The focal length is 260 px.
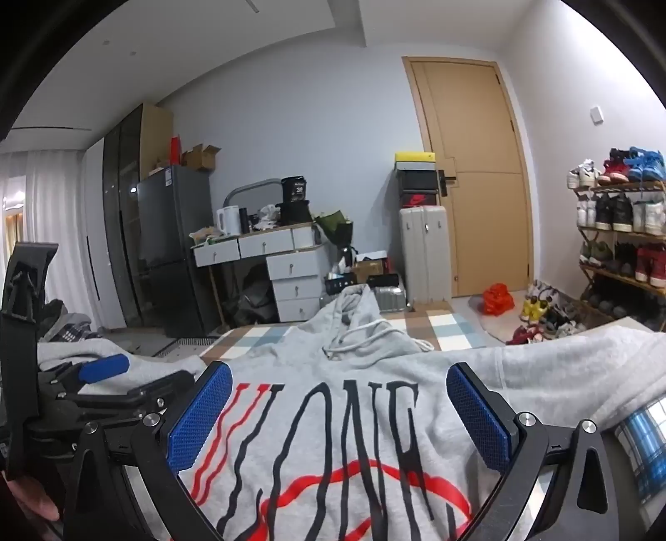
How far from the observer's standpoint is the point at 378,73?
151.4 centimetres

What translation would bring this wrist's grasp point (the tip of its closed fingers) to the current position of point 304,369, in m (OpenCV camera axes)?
(-0.071, 0.116, 0.336)

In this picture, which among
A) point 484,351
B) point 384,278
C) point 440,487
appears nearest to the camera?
point 440,487

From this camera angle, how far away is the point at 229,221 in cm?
154.0

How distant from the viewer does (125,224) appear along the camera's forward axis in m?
1.712

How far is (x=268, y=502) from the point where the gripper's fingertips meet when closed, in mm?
201

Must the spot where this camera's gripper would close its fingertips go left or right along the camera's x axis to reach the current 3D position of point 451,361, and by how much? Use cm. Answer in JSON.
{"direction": "right", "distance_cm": 17.8}

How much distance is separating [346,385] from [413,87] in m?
2.155

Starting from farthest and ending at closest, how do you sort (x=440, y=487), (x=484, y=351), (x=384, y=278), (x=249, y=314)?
(x=249, y=314)
(x=384, y=278)
(x=484, y=351)
(x=440, y=487)

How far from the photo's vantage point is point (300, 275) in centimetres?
158.8

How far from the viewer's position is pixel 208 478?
0.711ft

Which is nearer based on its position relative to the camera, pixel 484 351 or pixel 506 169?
pixel 484 351

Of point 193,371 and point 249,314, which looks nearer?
point 193,371

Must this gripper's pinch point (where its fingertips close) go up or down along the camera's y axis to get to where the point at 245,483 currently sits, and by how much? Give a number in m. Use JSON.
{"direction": "down", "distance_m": 0.184}

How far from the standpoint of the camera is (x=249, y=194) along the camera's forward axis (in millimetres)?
1851

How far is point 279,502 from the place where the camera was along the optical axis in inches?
7.59

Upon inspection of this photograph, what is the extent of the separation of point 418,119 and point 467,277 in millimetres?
1310

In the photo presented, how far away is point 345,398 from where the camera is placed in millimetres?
368

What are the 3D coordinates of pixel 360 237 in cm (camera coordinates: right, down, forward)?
(14.7, -38.8, 192.1)

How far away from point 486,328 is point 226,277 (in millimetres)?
2027

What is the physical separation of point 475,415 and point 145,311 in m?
2.697

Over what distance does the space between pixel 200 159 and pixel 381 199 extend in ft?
5.035

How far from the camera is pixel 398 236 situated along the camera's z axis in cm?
188.1

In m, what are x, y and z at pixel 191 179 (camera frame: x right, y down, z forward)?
(-1.202, -0.880, 1.665)

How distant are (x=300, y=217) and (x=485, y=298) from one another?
1343 millimetres

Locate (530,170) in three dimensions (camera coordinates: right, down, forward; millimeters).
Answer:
(1554, -975, 1517)

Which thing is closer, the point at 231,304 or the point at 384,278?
the point at 384,278
